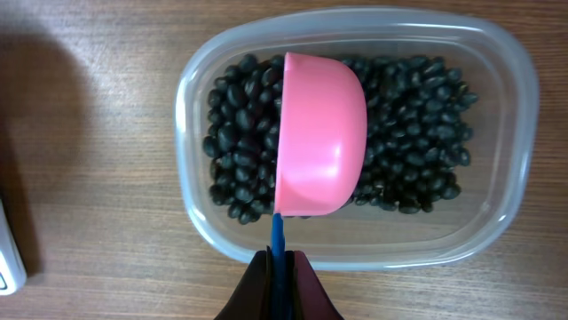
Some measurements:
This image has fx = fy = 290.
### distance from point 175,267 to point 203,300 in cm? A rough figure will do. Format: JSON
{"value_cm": 4}

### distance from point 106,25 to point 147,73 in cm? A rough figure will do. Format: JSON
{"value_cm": 4}

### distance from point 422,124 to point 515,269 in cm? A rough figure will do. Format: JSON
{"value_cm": 15}

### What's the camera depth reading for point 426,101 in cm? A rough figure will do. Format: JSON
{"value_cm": 16}

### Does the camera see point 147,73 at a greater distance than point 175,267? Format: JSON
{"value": false}

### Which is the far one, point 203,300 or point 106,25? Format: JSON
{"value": "point 203,300"}

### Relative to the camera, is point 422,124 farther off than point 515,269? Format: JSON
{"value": false}

